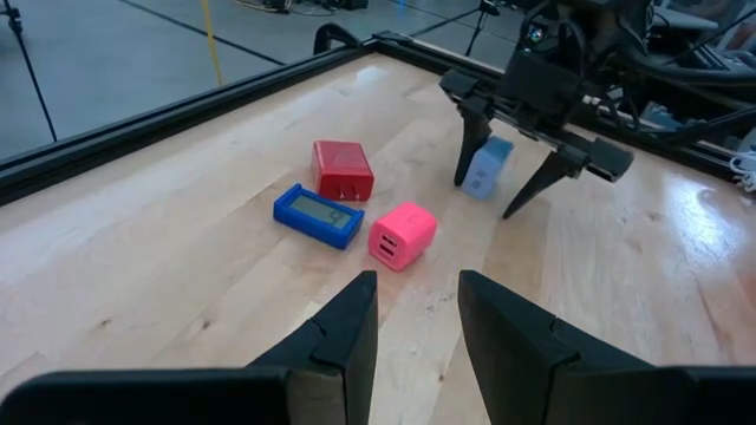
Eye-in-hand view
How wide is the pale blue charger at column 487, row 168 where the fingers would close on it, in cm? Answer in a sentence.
The real width of the pale blue charger at column 487, row 168 is roughly 2.9 cm.
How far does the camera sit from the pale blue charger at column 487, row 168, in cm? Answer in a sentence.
In this image, the depth of the pale blue charger at column 487, row 168 is roughly 36.4 cm.
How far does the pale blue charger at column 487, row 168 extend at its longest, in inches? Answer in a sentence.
The length of the pale blue charger at column 487, row 168 is about 2.6 in.
